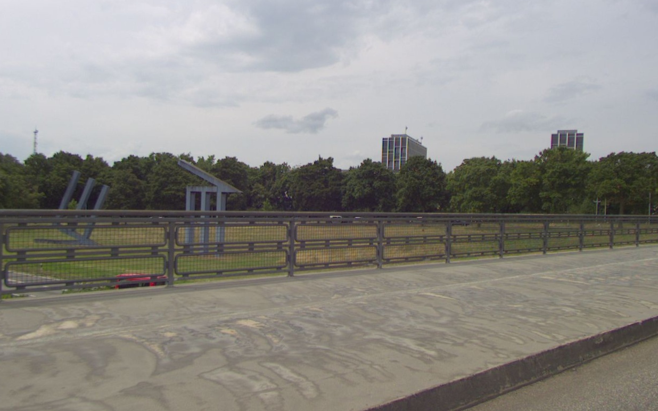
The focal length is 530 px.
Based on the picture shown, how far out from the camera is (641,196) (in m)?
75.5

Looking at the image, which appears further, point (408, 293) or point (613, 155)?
point (613, 155)

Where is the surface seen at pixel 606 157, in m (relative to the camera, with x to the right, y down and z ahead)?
(40.52, -6.73, 80.67)

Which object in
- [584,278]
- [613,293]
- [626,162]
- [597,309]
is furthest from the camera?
[626,162]

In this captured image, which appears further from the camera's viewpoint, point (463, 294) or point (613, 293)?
point (613, 293)

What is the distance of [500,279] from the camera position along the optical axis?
9.37m

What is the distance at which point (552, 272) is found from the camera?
34.9ft

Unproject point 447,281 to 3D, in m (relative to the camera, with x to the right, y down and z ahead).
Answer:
(1.95, 1.20, 8.80)

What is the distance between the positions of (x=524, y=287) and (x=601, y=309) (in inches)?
60.8

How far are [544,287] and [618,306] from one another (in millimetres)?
1375

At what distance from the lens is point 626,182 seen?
248 feet

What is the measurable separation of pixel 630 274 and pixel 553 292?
11.1ft

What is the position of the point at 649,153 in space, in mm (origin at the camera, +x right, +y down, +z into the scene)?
(44333, -6874, 76985)

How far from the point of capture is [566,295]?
8.09 m

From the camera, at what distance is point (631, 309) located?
7.23 metres

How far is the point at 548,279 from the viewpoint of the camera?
9.56 meters

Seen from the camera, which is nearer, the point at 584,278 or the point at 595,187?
the point at 584,278

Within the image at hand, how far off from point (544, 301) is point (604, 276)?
3560 mm

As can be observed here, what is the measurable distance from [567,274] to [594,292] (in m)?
2.05

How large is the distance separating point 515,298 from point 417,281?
1.58 meters

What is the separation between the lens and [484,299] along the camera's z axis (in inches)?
293

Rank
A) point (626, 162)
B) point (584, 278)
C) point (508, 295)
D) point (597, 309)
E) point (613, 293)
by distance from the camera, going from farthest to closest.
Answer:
point (626, 162)
point (584, 278)
point (613, 293)
point (508, 295)
point (597, 309)

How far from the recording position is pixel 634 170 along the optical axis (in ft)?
255
